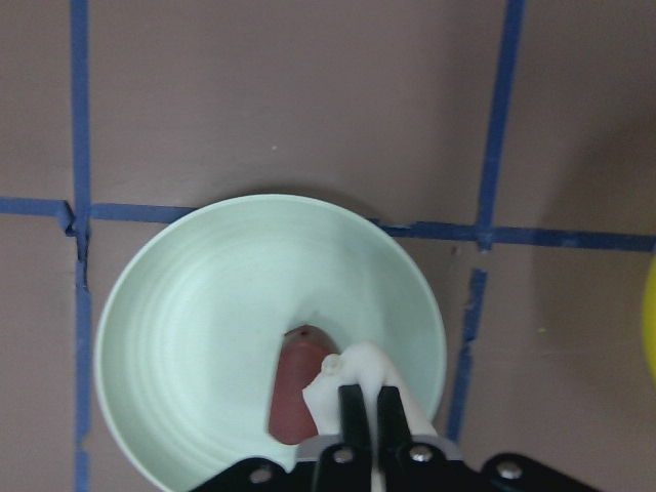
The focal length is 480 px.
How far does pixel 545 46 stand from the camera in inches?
10.27

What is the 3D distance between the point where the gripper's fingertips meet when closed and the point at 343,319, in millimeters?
126

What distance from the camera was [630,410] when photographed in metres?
0.301

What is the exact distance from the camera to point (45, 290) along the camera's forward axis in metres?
0.290

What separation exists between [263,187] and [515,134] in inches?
5.77

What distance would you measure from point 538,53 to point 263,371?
24.2 centimetres

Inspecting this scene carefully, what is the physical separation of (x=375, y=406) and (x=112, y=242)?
205 mm

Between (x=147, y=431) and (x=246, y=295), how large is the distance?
10.1 cm

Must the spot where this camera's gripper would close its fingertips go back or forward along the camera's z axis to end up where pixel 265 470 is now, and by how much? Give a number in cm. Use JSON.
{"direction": "back", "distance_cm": 5.5}

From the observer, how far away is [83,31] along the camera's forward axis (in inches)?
10.32

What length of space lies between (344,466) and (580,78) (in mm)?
252

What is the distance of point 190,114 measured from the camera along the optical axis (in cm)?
27.0

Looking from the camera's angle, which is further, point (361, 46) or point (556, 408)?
point (556, 408)

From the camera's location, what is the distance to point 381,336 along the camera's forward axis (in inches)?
11.24

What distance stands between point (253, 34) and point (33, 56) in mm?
124

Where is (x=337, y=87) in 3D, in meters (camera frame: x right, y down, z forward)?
(0.004, -0.090, 0.266)

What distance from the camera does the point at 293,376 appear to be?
25.1cm

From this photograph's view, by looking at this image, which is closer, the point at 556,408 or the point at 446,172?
the point at 446,172

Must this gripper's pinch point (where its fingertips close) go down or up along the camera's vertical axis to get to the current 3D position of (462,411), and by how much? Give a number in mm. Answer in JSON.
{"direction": "down", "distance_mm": 46}

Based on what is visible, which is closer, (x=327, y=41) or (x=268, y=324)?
(x=327, y=41)

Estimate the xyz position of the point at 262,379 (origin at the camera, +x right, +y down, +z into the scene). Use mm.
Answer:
(-42, 81, 292)

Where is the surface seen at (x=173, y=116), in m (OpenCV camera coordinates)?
(-0.089, -0.075, 0.270)

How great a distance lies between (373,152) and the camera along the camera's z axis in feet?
0.895

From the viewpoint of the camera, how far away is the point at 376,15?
0.850 feet

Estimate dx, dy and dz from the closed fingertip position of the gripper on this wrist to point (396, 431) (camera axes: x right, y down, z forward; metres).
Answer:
(0.005, -0.008, -0.033)
